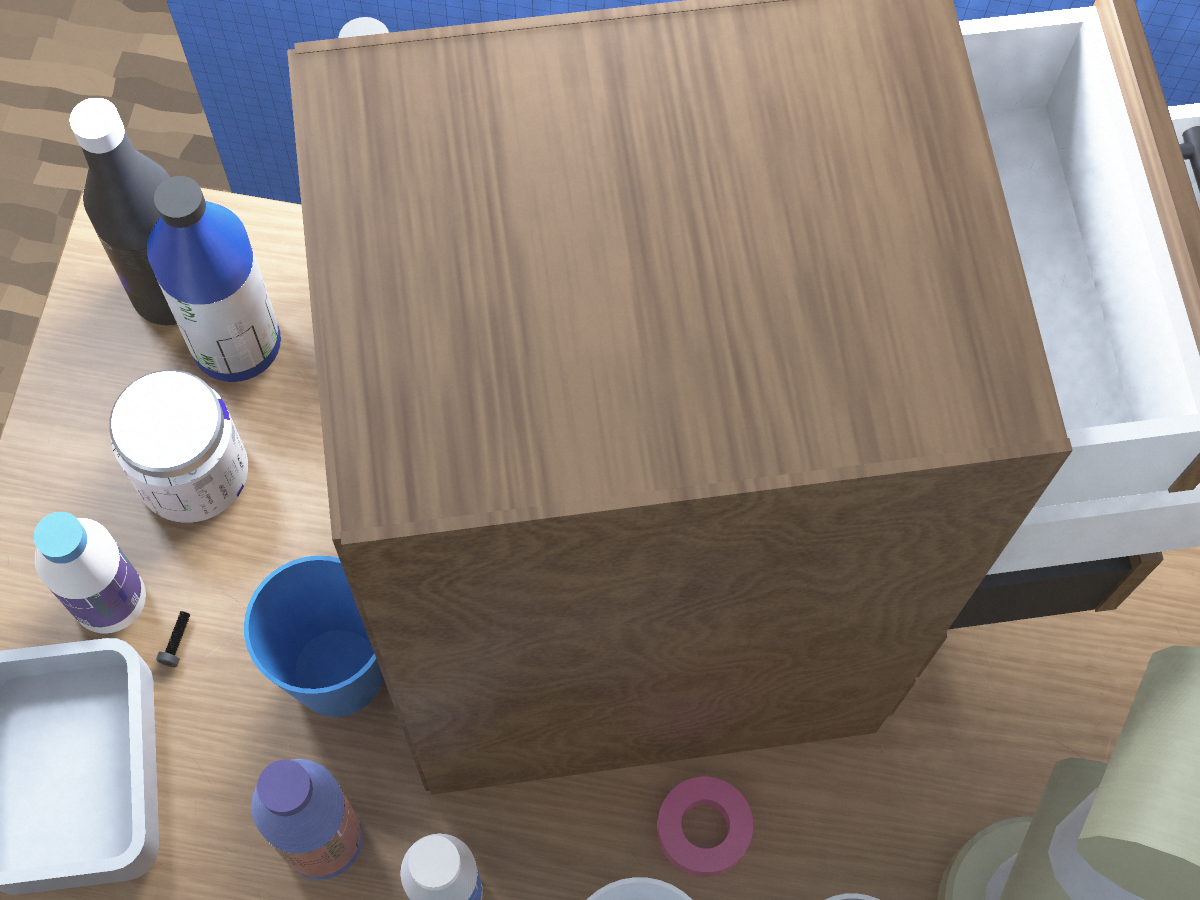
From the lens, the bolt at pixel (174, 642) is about 121.1 cm away.
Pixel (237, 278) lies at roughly 117.4 cm from the camera.
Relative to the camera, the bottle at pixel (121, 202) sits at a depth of 116.5 cm.
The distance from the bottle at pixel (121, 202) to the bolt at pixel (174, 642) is 29.8 cm.
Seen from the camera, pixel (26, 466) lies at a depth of 126.8 cm.
